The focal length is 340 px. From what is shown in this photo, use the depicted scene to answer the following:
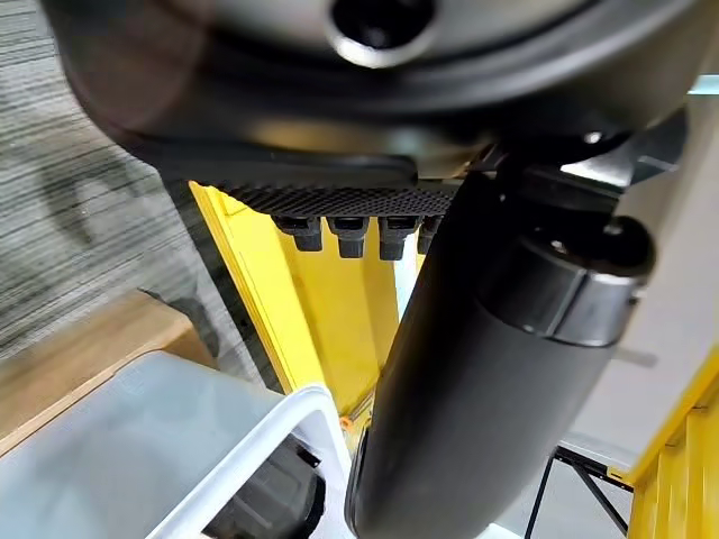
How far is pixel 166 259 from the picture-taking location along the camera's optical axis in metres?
0.672

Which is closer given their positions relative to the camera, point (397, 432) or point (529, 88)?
point (529, 88)

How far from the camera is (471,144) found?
5.4 centimetres

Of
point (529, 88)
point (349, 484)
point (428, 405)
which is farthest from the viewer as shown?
point (349, 484)

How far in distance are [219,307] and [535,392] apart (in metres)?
0.821

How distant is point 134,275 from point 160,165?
0.699 metres

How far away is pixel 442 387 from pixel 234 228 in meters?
0.531

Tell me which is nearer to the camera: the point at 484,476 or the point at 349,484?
the point at 484,476

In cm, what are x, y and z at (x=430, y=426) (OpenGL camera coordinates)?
(1.1, -2.8, -6.9)

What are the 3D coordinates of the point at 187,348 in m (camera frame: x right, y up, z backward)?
(-0.287, -0.095, -0.526)

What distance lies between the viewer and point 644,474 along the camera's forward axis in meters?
0.836

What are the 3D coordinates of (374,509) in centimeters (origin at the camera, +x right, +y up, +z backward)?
(0.0, -5.4, -8.4)

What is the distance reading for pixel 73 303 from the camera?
0.567 metres

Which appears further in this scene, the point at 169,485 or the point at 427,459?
the point at 169,485

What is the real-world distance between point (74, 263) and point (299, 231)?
61.7 centimetres

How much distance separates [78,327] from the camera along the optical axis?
540 mm

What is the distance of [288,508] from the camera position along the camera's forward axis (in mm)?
492

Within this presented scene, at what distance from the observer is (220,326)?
800 mm

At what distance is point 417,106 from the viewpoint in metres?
0.049

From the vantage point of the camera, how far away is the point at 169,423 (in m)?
0.374

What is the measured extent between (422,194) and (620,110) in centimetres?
4.2

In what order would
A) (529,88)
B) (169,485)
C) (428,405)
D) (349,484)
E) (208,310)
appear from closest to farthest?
(529,88) < (428,405) < (349,484) < (169,485) < (208,310)

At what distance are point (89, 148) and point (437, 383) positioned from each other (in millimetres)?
710
